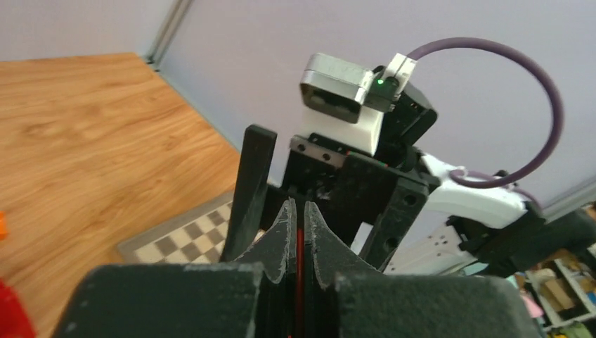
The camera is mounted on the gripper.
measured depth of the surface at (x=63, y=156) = 50.6 centimeters
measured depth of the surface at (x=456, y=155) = 75.1 centimeters
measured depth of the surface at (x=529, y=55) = 63.2 centimeters
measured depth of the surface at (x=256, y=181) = 21.9 centimeters
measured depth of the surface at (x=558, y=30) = 60.3 centimeters
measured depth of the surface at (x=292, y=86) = 81.0 centimeters
